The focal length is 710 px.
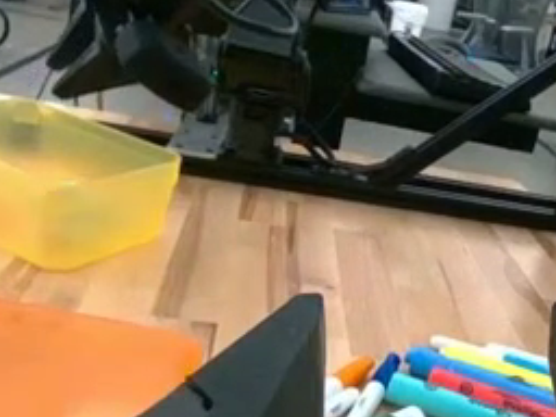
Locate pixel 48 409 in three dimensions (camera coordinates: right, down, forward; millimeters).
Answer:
(-103, 93, 342)

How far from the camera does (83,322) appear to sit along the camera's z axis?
32.4 cm

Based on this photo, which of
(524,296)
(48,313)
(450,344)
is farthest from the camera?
(524,296)

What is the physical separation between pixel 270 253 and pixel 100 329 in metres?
0.273

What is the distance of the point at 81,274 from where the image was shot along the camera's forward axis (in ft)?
1.669

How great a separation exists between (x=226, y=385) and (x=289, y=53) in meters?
0.616

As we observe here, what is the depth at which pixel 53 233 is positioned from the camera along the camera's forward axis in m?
0.498

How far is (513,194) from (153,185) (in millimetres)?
434

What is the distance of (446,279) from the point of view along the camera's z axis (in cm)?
59.2

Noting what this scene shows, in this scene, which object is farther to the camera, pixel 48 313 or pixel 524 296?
pixel 524 296

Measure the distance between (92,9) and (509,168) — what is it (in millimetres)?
600

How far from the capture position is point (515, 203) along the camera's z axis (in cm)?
77.4

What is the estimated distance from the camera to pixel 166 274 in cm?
52.6

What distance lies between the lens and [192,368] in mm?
330

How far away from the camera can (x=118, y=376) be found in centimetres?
33.3

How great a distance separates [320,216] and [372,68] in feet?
1.702

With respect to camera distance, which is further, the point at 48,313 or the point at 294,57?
the point at 294,57

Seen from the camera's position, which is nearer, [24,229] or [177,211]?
[24,229]

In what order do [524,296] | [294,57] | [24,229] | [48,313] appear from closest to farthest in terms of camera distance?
[48,313], [24,229], [524,296], [294,57]

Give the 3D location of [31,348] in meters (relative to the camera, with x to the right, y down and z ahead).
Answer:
(-0.107, 0.062, 0.330)

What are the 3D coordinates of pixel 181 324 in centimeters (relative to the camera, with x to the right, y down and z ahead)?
(-6.0, 7.5, 46.8)

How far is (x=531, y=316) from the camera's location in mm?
548

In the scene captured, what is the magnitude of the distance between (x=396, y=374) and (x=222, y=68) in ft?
1.232
